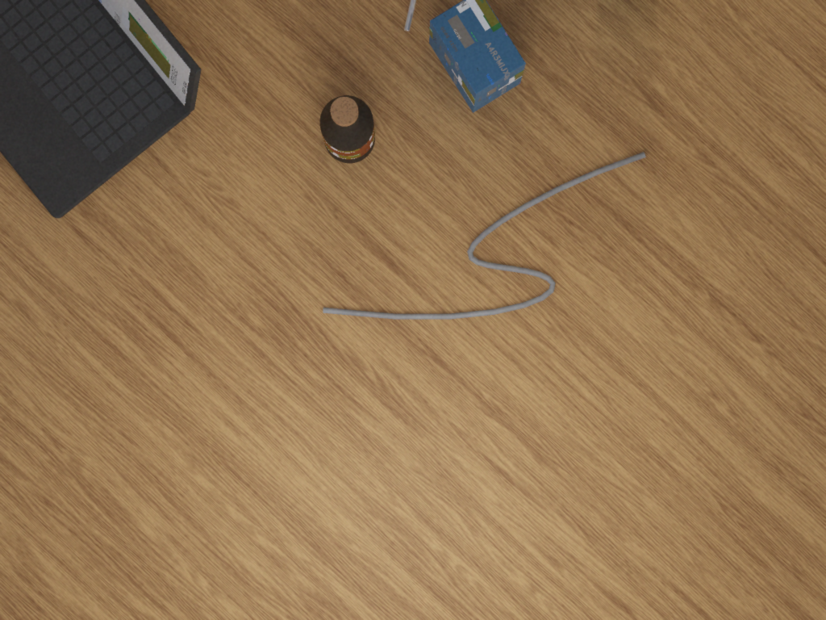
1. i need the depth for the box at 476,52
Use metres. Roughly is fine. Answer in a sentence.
From the viewpoint of this photo, the box at 476,52 is 2.9 m away.
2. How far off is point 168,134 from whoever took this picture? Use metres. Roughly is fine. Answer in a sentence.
Along the camera's viewing axis, point 168,134 is 3.0 m out.
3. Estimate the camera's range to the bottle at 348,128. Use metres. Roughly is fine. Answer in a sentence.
The camera is separated from the bottle at 348,128 by 2.8 m.
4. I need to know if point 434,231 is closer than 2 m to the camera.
no
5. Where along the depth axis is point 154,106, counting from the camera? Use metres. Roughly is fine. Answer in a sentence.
The z-distance from the camera to point 154,106 is 3.0 m.
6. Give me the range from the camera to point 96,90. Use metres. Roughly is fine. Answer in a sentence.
Point 96,90 appears at a camera distance of 3.0 m.
